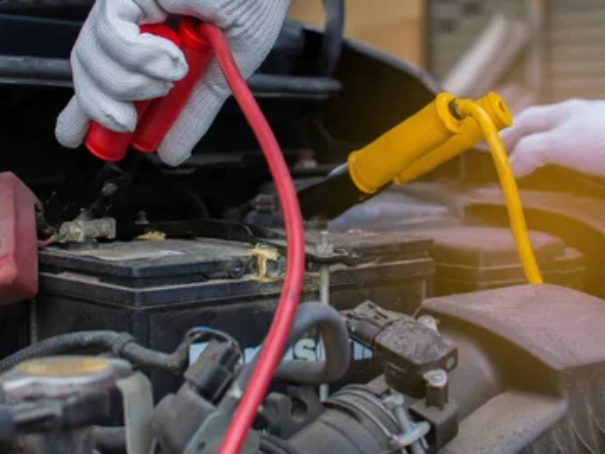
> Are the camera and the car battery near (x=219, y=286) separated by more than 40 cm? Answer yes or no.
Yes
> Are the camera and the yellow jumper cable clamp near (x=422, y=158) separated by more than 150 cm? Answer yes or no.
No
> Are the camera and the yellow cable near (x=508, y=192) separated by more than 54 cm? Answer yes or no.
Yes
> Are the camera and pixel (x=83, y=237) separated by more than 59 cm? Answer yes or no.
Yes
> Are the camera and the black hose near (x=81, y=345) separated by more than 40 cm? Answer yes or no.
Yes
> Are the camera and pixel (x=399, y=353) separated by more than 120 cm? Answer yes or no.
No
